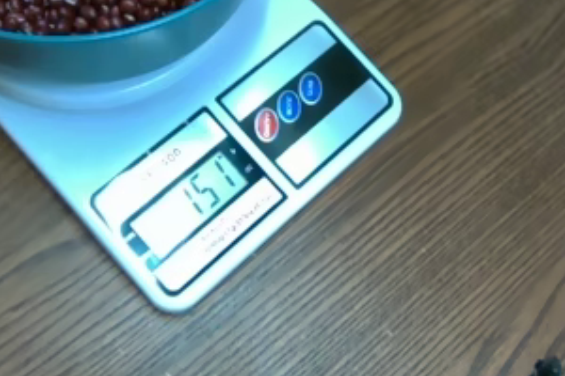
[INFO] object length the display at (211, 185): 51 millimetres
